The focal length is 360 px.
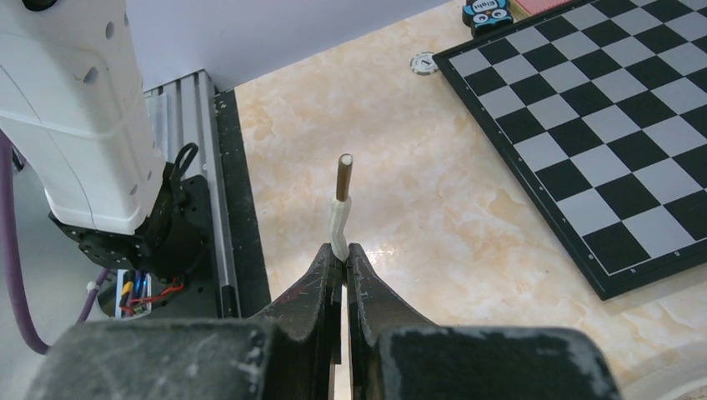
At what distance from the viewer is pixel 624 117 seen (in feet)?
1.11

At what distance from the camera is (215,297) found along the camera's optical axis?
35.2cm

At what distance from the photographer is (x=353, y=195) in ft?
1.27

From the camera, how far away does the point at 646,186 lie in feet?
0.99

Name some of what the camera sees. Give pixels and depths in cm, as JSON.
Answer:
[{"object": "round token", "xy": [424, 63], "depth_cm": 45.8}, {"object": "chessboard", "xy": [600, 125], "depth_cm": 34.1}]

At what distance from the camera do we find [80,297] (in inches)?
15.56

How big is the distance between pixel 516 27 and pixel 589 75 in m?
0.11

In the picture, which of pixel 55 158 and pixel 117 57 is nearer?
pixel 117 57

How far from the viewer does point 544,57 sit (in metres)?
0.40

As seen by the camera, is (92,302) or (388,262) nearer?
(388,262)

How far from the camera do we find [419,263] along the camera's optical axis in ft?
1.10

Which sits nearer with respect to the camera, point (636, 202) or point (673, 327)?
point (673, 327)

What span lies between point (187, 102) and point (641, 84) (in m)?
0.56

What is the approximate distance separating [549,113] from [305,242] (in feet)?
0.92

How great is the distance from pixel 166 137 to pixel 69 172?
307 millimetres

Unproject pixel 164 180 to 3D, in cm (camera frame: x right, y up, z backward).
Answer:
(-15.2, 1.8, -28.9)

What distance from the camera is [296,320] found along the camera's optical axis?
7.4 centimetres

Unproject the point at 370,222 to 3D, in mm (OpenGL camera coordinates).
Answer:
(17, -20, -368)
